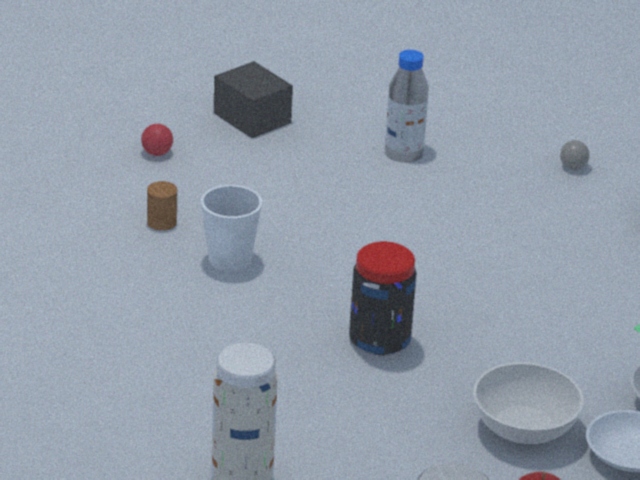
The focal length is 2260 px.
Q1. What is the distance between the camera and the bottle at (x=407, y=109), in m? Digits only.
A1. 2.7

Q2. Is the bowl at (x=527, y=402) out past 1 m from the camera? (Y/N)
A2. Y

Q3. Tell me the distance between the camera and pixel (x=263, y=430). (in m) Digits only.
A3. 2.2

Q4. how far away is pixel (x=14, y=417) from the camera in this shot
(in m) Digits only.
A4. 2.3

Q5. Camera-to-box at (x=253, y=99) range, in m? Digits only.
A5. 2.8

